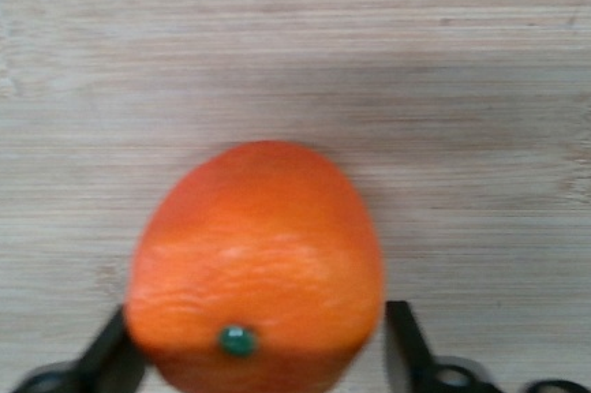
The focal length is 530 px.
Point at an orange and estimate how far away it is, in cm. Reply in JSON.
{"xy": [255, 291], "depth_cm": 11.8}
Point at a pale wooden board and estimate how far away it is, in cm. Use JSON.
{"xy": [528, 120], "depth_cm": 15.8}
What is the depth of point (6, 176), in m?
0.17
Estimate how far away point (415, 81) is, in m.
0.16
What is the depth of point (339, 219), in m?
0.13
